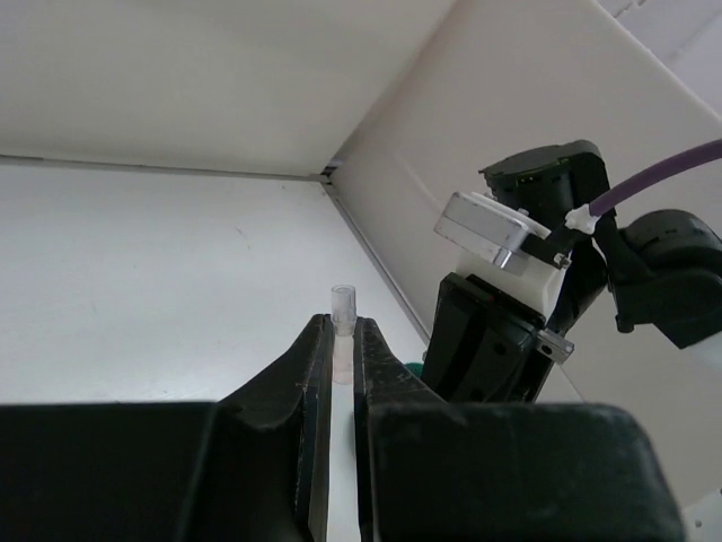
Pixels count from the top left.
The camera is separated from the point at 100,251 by 526 millimeters.
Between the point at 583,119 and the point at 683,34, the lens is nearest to the point at 583,119.
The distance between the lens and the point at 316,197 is 891 millimeters.
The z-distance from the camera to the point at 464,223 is 212 millimeters.
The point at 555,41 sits 672 millimeters from the camera.
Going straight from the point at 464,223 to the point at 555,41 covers 621 millimeters.
